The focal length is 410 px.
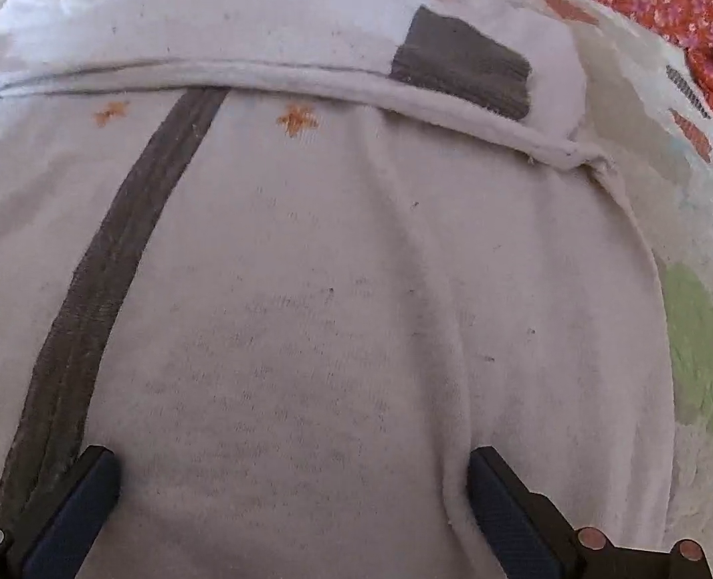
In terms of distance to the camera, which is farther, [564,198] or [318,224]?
[564,198]

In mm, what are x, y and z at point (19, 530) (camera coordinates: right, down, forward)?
(-65, 47, 50)

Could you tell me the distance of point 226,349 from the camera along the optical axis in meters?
0.11

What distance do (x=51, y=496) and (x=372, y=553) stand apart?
79 millimetres

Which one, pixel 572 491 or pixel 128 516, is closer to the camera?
pixel 128 516

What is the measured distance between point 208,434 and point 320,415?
0.100 ft

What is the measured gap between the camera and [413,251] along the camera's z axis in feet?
0.45

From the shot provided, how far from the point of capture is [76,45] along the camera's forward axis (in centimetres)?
16.9

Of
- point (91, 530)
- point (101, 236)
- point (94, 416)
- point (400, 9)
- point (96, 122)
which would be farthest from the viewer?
point (400, 9)

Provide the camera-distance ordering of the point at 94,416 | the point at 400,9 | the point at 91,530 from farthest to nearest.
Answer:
the point at 400,9, the point at 94,416, the point at 91,530

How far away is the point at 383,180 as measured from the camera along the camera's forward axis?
14.4 centimetres

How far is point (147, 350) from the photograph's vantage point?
0.345 feet

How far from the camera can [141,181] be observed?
0.13 metres

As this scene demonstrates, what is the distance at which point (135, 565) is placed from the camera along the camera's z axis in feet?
0.26

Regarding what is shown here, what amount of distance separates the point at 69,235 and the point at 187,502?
0.326 feet

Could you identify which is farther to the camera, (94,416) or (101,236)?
(101,236)

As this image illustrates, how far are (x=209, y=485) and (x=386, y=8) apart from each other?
0.24m

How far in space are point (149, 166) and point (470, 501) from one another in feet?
0.51

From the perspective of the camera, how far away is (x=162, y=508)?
0.09 m

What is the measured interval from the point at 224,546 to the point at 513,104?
20.7cm

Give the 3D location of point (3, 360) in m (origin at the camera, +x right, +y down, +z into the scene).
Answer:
(-0.111, 0.020, 0.093)

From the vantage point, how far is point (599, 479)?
0.11 meters

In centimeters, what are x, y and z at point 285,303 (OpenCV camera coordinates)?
(-2.0, 0.4, 11.8)
